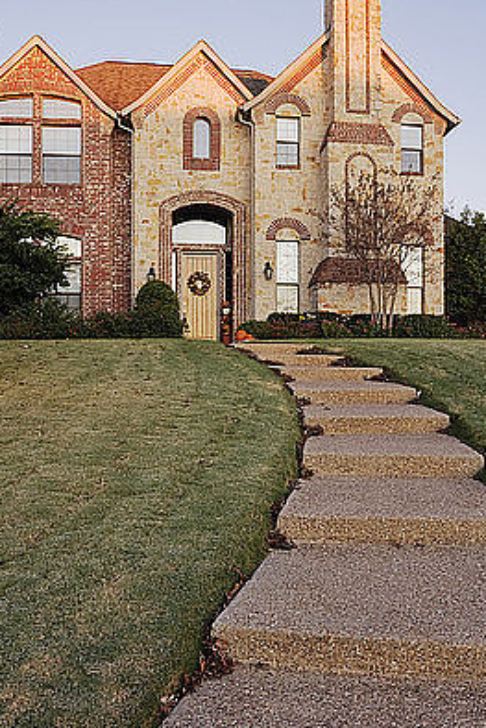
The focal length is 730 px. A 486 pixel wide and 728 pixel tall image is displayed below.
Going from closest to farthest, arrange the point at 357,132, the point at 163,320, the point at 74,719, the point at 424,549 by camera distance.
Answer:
the point at 74,719 → the point at 424,549 → the point at 163,320 → the point at 357,132

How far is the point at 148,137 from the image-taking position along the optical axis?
20.7 meters

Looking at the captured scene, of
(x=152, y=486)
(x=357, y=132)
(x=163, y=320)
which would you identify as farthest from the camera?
(x=357, y=132)

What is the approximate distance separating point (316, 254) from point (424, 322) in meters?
3.73

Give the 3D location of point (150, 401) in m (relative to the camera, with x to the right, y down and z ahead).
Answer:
(-0.94, 0.39, 7.50)

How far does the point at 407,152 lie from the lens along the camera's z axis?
2108 cm

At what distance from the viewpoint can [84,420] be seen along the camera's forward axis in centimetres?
669

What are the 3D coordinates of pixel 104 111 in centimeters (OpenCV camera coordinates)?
(-385, -700, 2108)

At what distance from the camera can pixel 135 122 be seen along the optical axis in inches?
813

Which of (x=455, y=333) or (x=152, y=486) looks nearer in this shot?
(x=152, y=486)

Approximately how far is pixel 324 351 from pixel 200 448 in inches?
213

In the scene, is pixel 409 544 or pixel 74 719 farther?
pixel 409 544

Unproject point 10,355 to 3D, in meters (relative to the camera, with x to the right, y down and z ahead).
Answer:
(-3.39, -0.11, 10.84)

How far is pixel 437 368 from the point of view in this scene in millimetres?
8909

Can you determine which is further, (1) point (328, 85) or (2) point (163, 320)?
(1) point (328, 85)

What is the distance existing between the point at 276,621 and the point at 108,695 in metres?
0.72

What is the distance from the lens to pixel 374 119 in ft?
67.0

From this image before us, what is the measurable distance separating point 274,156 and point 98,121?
16.5 ft

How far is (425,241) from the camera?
767 inches

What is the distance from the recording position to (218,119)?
20998 millimetres

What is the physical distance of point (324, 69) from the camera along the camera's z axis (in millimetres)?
20978

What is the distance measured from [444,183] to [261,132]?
5427 mm

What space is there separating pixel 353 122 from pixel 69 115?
7.90 m
